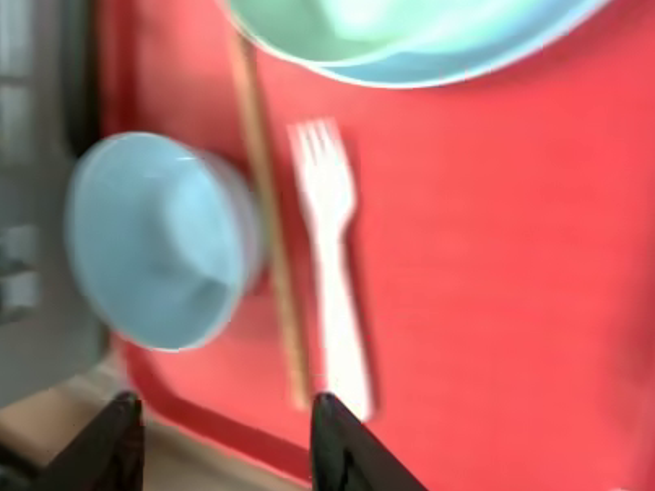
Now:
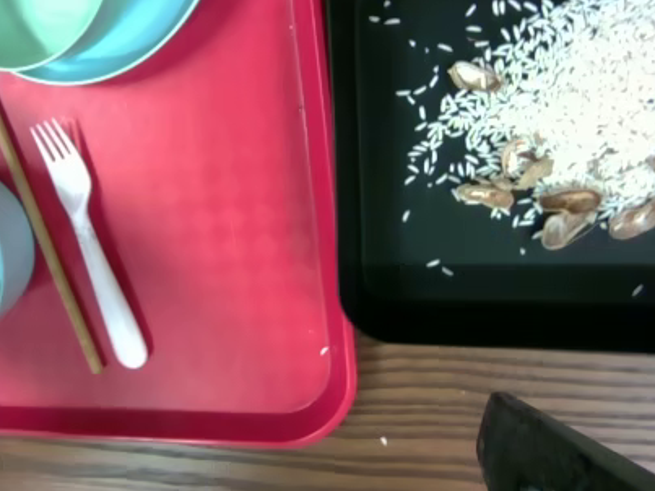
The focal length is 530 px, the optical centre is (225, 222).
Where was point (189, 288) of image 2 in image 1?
[449, 358]
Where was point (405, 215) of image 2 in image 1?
out of view
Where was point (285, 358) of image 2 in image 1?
[561, 482]
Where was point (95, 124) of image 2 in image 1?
[378, 136]
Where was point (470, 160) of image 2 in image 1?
out of view
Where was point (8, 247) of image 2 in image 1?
[245, 260]
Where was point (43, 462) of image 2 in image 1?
[215, 470]
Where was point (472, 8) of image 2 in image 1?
out of view
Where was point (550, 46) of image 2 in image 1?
out of view
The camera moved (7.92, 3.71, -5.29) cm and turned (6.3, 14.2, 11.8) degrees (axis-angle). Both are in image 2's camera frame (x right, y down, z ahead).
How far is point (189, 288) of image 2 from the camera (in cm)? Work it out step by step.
In image 1: (449, 358)
Lens distortion: small
Without the rotation = (449, 358) rotated by (-6.3, -14.2, -11.8) degrees = (338, 375)
Parallax in x = 338 - 189 = 149 px
Pixels from centre = 338 - 225 = 113 px
Depth = (focal length * move right - pixels from centre * move ahead) / parallax = (530 * 7.92 - 113 * (-5.29)) / 149 = (4197.6 - (-597.77)) / 149 = 4795.37 / 149 = 32.2 cm
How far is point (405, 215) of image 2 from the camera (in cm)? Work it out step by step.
In image 1: out of view, so can't triangulate
Depth ~ 27.3 cm
